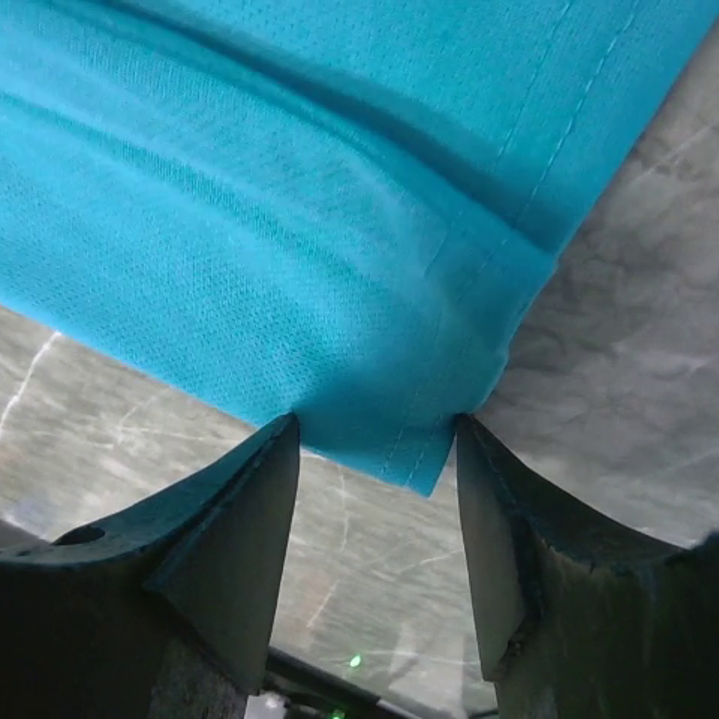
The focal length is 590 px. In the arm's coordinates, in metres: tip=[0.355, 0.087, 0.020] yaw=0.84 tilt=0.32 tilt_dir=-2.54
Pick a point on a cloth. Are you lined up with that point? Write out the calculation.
Cloth: at (306, 208)
Going straight down, the gripper lands at: (375, 428)
Gap right in the picture: about -0.013 m
Gap up in the picture: about 0.059 m
Picture right, in the arm's axes = (cos(yaw), sin(yaw)) = (cos(0.84), sin(0.84)) = (0.667, 0.745)
Picture up, in the arm's axes = (-sin(yaw), cos(yaw)) = (-0.745, 0.667)
Move = gap right * picture right + gap up * picture up = -0.013 * (0.667, 0.745) + 0.059 * (-0.745, 0.667) = (-0.053, 0.030) m
New position = tip + move = (0.355, 0.087) + (-0.053, 0.030) = (0.302, 0.117) m
Distance to move = sqrt((-0.053)^2 + 0.030^2) = 0.061 m
Lined up (within 0.02 m)? 0.061 >= 0.02, so no
